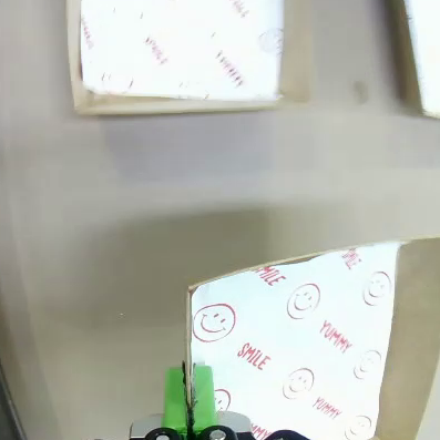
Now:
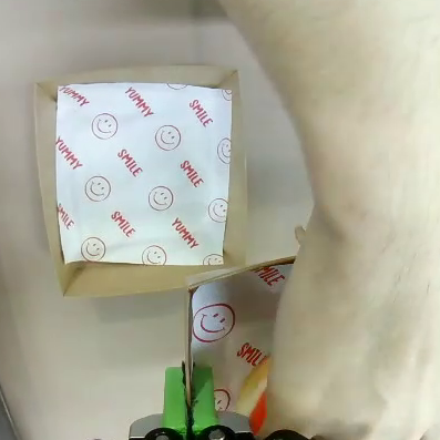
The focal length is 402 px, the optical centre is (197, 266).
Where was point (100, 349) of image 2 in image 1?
[118, 220]
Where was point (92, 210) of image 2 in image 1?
[120, 32]
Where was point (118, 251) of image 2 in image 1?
[148, 82]
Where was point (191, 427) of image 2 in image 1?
on the gripper
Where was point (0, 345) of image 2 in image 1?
out of view
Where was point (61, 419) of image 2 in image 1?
[58, 334]
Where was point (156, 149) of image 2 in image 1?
out of view
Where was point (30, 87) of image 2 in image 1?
out of view
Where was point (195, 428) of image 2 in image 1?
on the gripper
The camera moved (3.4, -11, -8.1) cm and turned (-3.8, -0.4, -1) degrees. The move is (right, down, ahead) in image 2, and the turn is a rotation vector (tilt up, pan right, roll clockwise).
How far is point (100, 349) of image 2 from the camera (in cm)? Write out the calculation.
Same point in image 1: (118, 220)
Lens distortion: small
Without the rotation = (118, 220) rotated by (3.8, 0.4, 1) degrees = (121, 191)
Disparity in y = 191 - 349 = -158 px
Pixels from centre = 191 - 266 = -75 px
Depth = (focal length * move down - pixels from centre * move ahead) / disparity = (402 * (-11) - (-75) * (-8.1)) / (-158) = (-4422 - 607.5) / (-158) = -5029.5 / (-158) = 31.8 cm
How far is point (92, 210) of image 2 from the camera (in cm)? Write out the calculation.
Same point in image 1: (120, 32)
Lens distortion: too large to triangulate
Depth by eye ≈ 27.7 cm
